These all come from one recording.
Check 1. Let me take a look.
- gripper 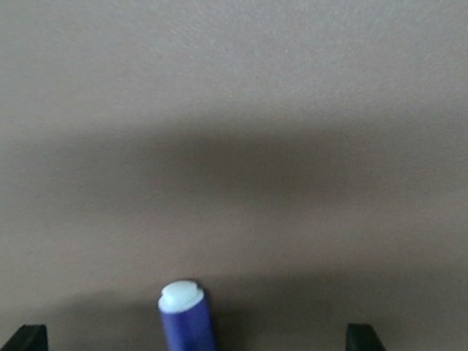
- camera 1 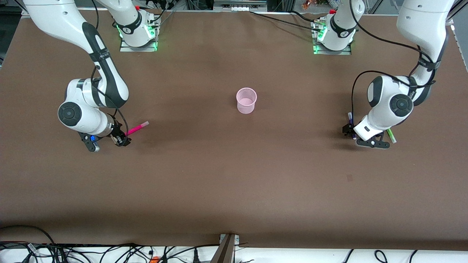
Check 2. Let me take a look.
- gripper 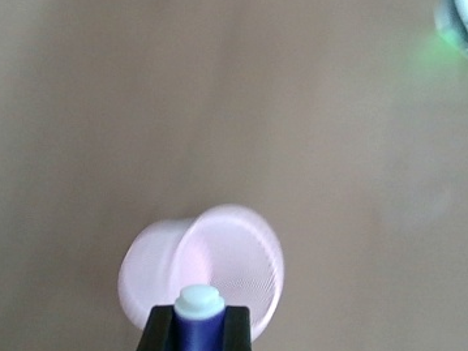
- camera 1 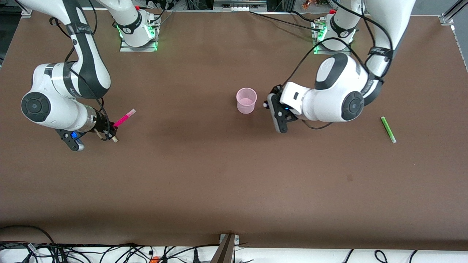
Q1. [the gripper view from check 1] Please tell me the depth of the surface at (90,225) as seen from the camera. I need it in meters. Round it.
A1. 0.17m

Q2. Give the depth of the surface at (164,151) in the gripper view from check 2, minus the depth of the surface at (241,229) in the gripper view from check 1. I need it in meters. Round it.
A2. 0.28m

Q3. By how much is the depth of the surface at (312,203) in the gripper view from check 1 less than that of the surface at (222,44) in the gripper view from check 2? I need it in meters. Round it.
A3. 0.34m

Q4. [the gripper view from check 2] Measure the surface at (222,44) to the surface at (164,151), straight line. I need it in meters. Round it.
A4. 0.14m

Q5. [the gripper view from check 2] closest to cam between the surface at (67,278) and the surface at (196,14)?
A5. the surface at (67,278)

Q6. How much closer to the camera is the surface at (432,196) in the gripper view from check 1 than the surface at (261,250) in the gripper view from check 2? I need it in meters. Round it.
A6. 0.25m

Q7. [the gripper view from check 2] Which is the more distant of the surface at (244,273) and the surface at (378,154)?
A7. the surface at (378,154)

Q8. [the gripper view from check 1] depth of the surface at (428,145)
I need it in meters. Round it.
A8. 0.16m

